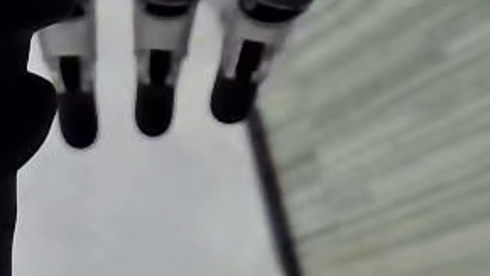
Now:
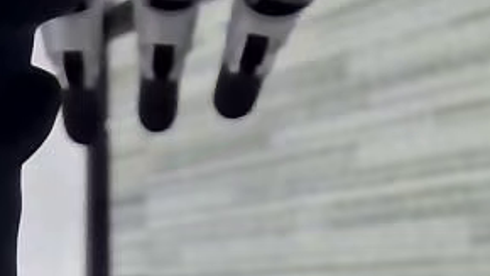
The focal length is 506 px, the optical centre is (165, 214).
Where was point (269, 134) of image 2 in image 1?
[441, 47]
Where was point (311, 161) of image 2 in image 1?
out of view
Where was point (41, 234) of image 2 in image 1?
[230, 189]
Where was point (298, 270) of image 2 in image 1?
out of view
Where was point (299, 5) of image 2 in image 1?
on the gripper
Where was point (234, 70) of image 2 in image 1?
on the gripper
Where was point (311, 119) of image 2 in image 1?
[487, 18]
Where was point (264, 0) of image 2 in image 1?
on the gripper
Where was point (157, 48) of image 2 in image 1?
on the gripper
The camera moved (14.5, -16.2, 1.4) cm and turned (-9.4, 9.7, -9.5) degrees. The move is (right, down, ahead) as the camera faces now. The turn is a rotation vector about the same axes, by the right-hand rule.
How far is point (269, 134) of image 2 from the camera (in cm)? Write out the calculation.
Match in image 1: (441, 47)
Lens distortion: small
With the camera's turn undone = (441, 47) rotated by (9.4, -9.7, 9.5) degrees = (381, 8)
Parallax in y = 8 - 134 = -126 px
Pixels from centre = 8 - 214 = -206 px
Depth = (focal length · move down - pixels from centre · move ahead) / parallax = (506 · (-16.2) - (-206) · 1.4) / (-126) = (-8197.2 - (-288.4)) / (-126) = -7908.8 / (-126) = 62.8 cm
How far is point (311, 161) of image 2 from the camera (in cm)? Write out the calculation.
Match in image 1: out of view, so can't triangulate
Depth ≈ 59.6 cm
